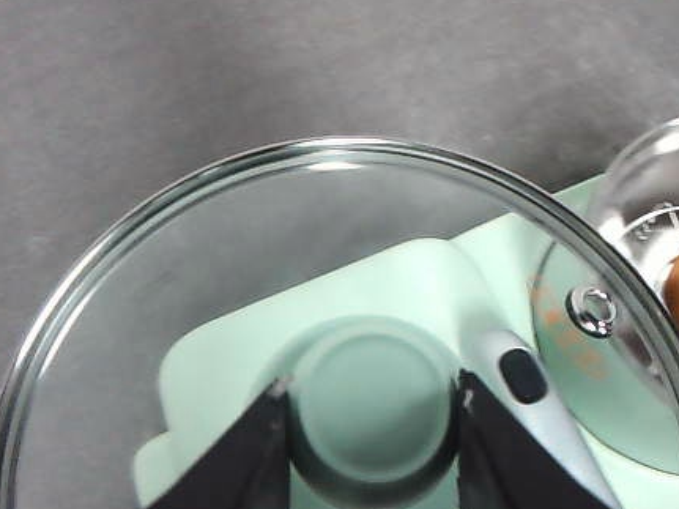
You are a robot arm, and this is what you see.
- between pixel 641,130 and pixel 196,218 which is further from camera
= pixel 641,130
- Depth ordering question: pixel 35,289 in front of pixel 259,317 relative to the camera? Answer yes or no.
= no
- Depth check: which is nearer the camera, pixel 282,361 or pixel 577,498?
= pixel 577,498
